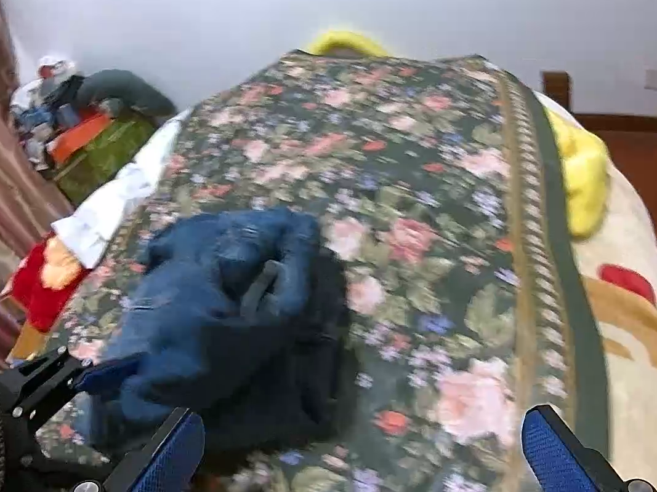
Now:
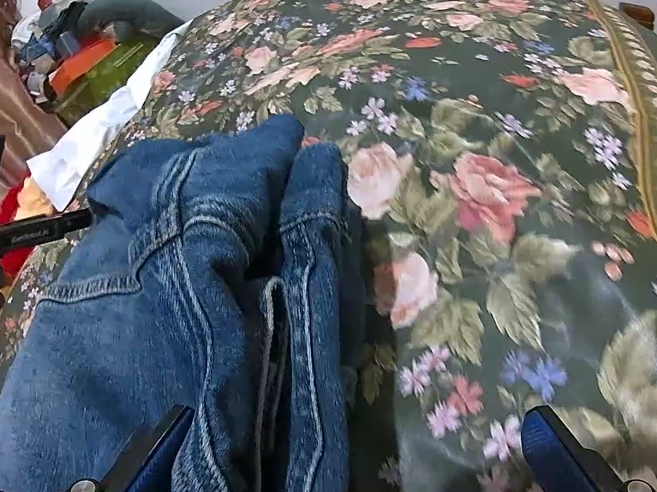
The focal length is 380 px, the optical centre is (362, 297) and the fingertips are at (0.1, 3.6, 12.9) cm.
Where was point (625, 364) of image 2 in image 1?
[479, 311]
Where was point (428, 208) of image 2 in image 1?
[376, 252]
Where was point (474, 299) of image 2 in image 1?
[401, 295]
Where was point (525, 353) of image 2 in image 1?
[429, 316]
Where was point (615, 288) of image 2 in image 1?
[474, 278]
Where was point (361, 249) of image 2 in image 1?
[338, 275]
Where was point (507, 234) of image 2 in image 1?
[418, 259]
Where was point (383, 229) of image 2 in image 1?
[350, 265]
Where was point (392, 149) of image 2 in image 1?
[356, 220]
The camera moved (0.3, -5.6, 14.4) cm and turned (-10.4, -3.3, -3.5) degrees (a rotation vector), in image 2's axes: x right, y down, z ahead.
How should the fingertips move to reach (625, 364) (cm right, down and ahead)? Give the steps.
In image 1: (479, 311)
Lens distortion: too large to triangulate
Depth ≈ 11.4 cm
Right of the camera ≈ 9.7 cm
Down from the camera ≈ 2.5 cm
From the fingertips = (right, down, depth) - fingertips = (9.7, 2.5, 11.4) - (0.1, 3.6, 12.9) = (9.6, -1.1, -1.5) cm
Would the fingertips close on that exact spot? no
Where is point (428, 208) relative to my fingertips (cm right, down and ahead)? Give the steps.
In image 1: (376, 252)
Lens distortion: too large to triangulate
Depth ≈ 18.8 cm
Right of the camera ≈ 3.4 cm
Down from the camera ≈ -4.5 cm
From the fingertips = (right, down, depth) - fingertips = (3.4, -4.5, 18.8) - (0.1, 3.6, 12.9) = (3.3, -8.1, 5.9) cm
Would the fingertips close on that exact spot? no
